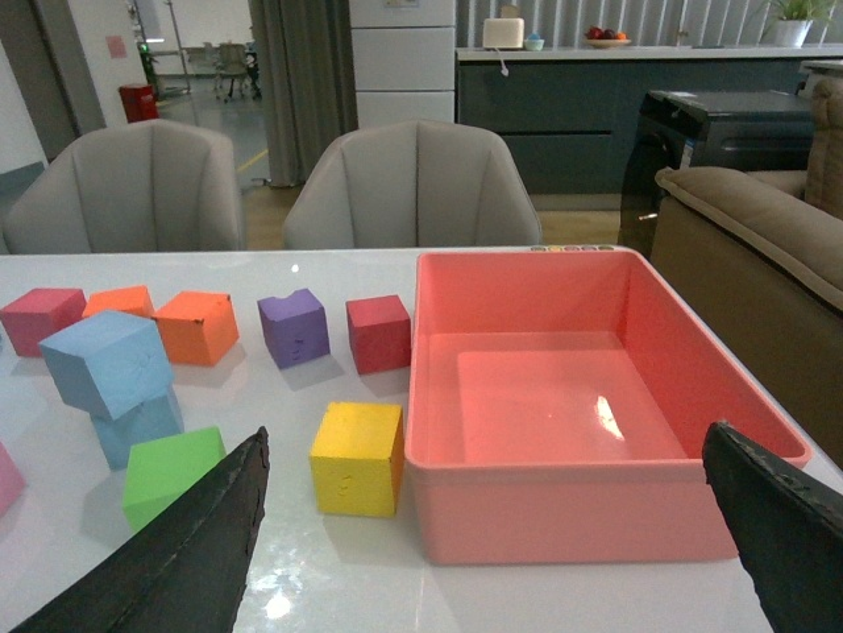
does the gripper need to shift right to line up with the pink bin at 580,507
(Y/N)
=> Y
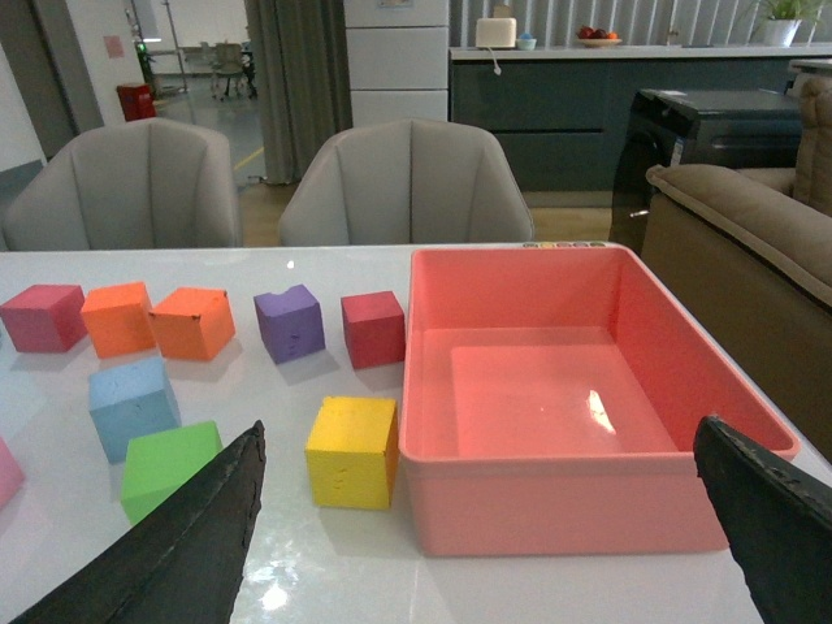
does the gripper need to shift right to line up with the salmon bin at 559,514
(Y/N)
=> Y
